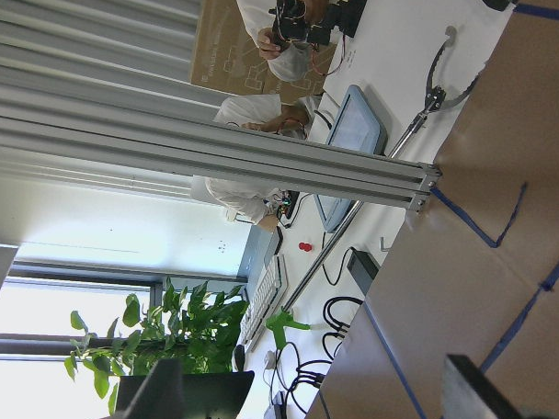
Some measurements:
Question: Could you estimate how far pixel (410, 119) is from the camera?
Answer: ~804 mm

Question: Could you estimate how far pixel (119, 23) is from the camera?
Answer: ~3039 mm

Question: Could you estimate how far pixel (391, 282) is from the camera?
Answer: ~666 mm

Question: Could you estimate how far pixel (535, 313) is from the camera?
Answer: ~429 mm

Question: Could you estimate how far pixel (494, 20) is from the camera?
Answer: ~640 mm

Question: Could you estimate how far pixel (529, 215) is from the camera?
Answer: ~451 mm

